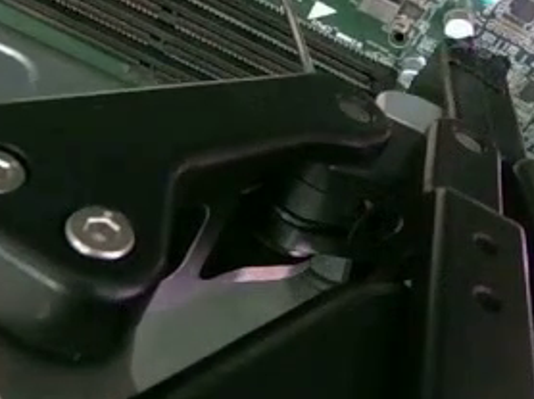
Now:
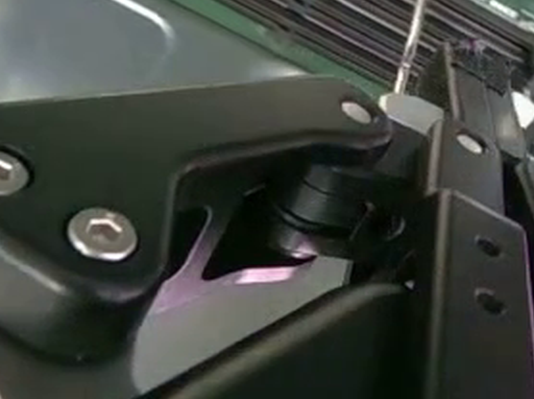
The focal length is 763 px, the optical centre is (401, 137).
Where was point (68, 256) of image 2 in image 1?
on the gripper
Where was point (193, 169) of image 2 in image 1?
on the gripper
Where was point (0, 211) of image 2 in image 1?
on the gripper
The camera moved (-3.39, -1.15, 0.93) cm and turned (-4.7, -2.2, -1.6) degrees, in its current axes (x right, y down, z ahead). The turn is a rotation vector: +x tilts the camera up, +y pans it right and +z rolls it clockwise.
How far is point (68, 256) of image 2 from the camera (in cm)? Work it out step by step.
Match in image 1: it moves with the camera, so can't triangulate
Estimated depth ≈ 6.8 cm
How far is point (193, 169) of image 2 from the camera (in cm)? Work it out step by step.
Match in image 1: it moves with the camera, so can't triangulate
Estimated depth ≈ 8.7 cm
